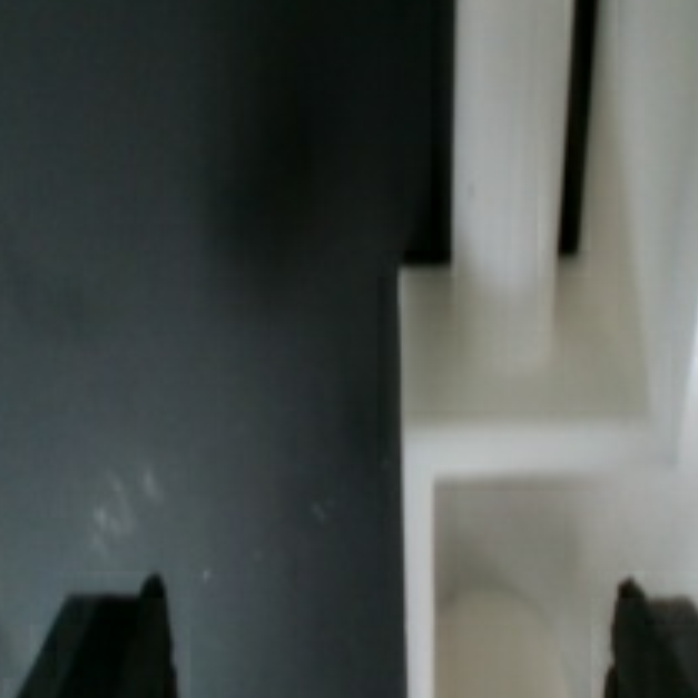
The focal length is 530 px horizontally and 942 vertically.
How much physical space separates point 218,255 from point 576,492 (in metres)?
0.071

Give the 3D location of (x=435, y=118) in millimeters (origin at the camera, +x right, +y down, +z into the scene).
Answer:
(14, -21, 87)

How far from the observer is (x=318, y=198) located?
0.301ft

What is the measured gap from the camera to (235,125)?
8.9 cm

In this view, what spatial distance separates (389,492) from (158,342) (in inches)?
1.89

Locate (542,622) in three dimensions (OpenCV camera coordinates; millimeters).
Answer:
(39, 31, 107)

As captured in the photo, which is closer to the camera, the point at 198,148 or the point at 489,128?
the point at 489,128

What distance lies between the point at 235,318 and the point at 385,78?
3.7 cm

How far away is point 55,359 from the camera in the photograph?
0.341ft

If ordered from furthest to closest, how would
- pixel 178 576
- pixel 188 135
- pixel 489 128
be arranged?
1. pixel 178 576
2. pixel 188 135
3. pixel 489 128

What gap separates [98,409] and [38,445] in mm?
15

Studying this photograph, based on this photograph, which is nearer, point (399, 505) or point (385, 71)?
point (385, 71)

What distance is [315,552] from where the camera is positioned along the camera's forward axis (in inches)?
4.42

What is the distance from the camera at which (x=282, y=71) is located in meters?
0.087

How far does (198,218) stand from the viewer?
94mm

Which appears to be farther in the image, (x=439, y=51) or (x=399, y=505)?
(x=399, y=505)

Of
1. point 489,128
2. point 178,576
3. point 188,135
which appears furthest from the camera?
point 178,576

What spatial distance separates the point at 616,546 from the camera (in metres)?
0.102

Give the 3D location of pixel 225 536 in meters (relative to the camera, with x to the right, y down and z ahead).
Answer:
(-0.026, 0.022, 0.113)

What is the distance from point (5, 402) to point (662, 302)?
124 mm

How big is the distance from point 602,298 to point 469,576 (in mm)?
40

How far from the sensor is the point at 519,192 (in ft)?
0.235

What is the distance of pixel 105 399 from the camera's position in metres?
0.105
